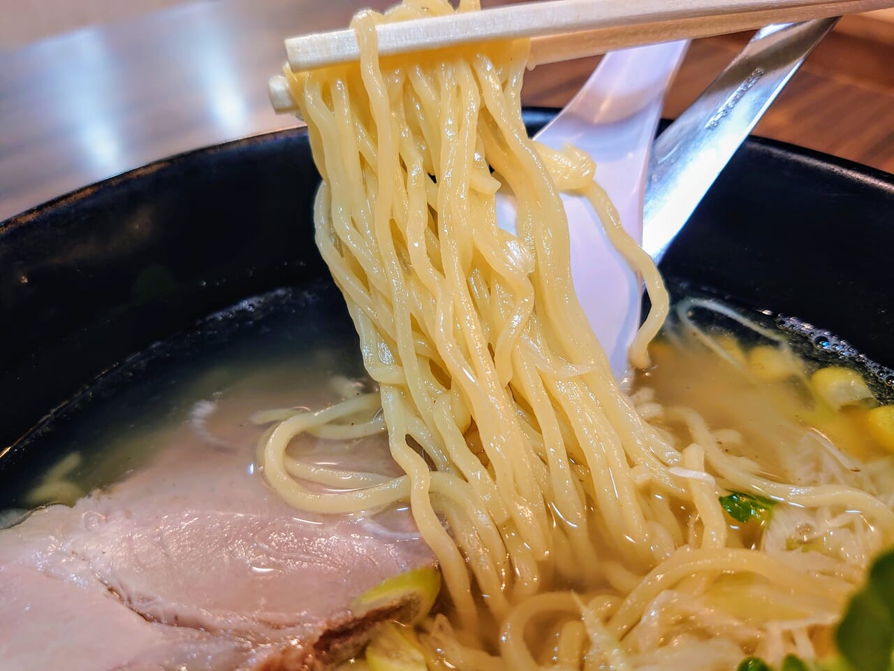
- In the real world, how wide is the white plastic spoon? A rough figure will do.
- 38 millimetres.
- what depth is the white plastic spoon at
A rough figure will do.
- 213 millimetres.
